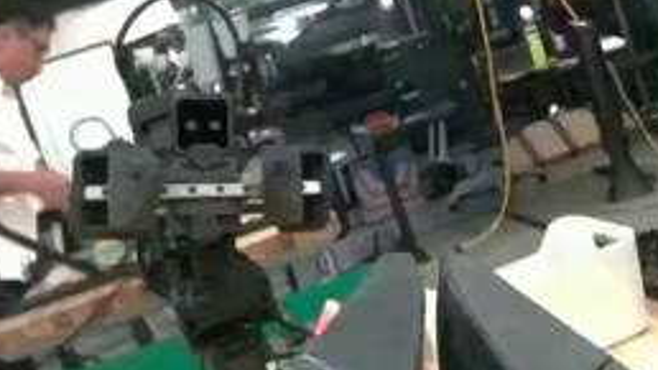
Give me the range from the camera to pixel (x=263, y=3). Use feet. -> Roughly 14.8 feet.
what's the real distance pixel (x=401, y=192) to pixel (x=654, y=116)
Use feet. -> Roughly 5.0 feet.
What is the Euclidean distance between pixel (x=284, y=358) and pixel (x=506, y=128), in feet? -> Roughly 13.4 feet.
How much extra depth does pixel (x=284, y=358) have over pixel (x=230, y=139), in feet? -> Roughly 0.5 feet.
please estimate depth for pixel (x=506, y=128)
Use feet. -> Roughly 15.5 feet.
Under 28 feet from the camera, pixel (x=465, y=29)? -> Yes.
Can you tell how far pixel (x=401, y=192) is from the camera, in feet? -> Roughly 15.5 feet.
